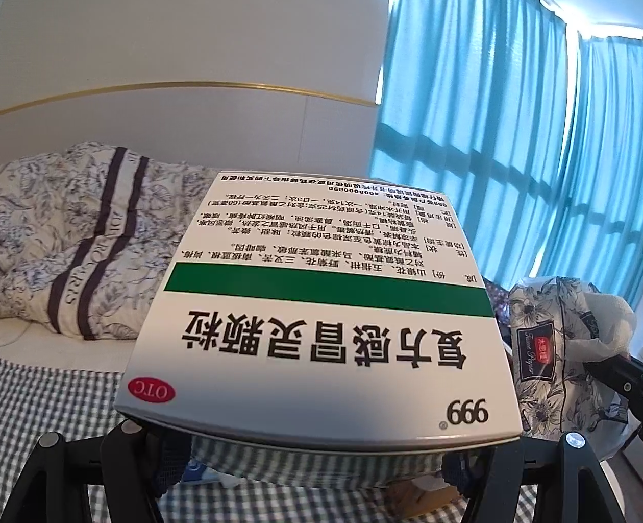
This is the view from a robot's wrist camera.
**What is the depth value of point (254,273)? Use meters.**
0.063 m, roughly.

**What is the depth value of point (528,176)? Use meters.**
1.740 m, roughly.

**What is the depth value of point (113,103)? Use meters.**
0.983 m, roughly.

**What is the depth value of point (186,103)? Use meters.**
1.089 m, roughly.

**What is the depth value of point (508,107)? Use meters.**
1.515 m, roughly.

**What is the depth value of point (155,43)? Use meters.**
0.946 m, roughly.

